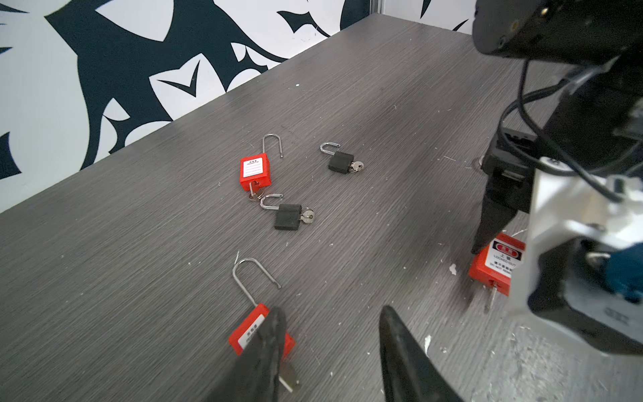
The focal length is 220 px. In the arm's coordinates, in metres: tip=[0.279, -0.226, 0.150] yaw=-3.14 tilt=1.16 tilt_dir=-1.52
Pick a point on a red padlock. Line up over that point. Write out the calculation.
Red padlock: at (239, 338)
Spot straight below the gripper: (344, 358)
Error right in the picture ≈ -0.092 m
Error up in the picture ≈ 0.013 m
Picture right, in the arm's axes = (cos(yaw), sin(yaw)) = (cos(-3.14), sin(-3.14)) = (-1.000, -0.002)
Picture up, in the arm's axes = (-sin(yaw), cos(yaw)) = (0.002, -1.000)
Move = error right × picture right + error up × picture up = -0.092 × (-1.000, -0.002) + 0.013 × (0.002, -1.000) = (0.092, -0.013) m
Goal = tip + move = (0.279, -0.226) + (0.092, -0.013) = (0.371, -0.239) m
Length of the move = √(0.092² + (-0.013)²) = 0.093 m
Lined up before moving (within 0.02 m)? 0.093 ≥ 0.02, so no
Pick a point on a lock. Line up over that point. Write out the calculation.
Lock: at (340, 163)
Spot straight below the gripper: (344, 358)
Error right in the picture ≈ 0.005 m
Error up in the picture ≈ 0.213 m
Picture right, in the arm's axes = (cos(yaw), sin(yaw)) = (cos(-3.14), sin(-3.14)) = (-1.000, -0.002)
Picture up, in the arm's axes = (-sin(yaw), cos(yaw)) = (0.002, -1.000)
Move = error right × picture right + error up × picture up = 0.005 × (-1.000, -0.002) + 0.213 × (0.002, -1.000) = (-0.005, -0.213) m
Goal = tip + move = (0.279, -0.226) + (-0.005, -0.213) = (0.274, -0.439) m
Length of the move = √((-0.005)² + (-0.213)²) = 0.213 m
Lined up before moving (within 0.02 m)? 0.213 ≥ 0.02, so no
